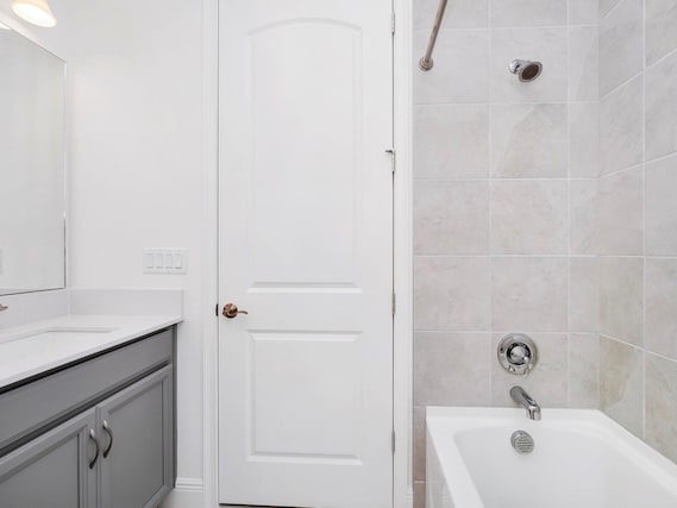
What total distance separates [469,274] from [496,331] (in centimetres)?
25

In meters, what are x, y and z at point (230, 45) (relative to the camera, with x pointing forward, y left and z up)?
(1.46, 0.47, 0.91)

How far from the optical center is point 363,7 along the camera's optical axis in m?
1.38

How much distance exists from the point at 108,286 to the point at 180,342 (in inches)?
16.3

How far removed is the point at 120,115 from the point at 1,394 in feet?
3.88

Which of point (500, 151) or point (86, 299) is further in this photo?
point (86, 299)

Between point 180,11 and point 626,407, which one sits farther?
point 180,11

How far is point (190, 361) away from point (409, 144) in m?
1.34

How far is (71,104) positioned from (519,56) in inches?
76.1

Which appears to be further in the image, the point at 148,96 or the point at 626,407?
the point at 148,96

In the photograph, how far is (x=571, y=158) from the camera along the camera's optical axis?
4.11 ft

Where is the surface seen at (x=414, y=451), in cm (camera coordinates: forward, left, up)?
(136, -32, -83)

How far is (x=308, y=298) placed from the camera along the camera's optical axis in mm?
1424

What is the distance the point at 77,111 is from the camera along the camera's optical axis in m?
1.52

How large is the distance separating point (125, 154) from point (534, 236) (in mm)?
1792

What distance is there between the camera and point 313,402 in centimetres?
142

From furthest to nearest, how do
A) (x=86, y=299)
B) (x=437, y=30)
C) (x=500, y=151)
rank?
(x=86, y=299)
(x=500, y=151)
(x=437, y=30)

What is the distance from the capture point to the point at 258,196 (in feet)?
4.75

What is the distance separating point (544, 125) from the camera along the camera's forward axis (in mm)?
1265

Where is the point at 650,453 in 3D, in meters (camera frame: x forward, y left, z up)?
(1.00, -0.99, -0.63)

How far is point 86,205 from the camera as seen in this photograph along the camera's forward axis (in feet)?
5.02

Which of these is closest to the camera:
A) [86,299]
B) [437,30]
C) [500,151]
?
[437,30]

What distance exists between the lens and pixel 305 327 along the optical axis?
1426 mm
